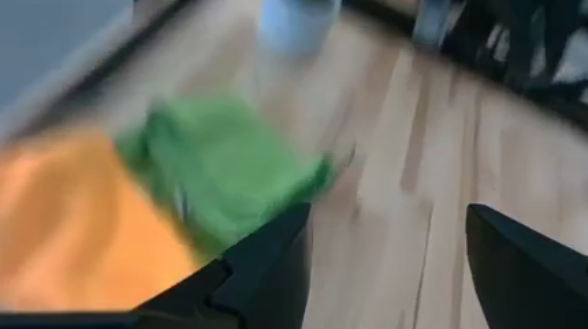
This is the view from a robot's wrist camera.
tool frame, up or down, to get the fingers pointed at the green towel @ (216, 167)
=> down
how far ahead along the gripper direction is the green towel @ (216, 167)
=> 24.3 cm
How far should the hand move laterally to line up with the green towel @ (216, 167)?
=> left 12.2 cm
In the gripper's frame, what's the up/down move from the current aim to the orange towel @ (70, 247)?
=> down 9.8 cm
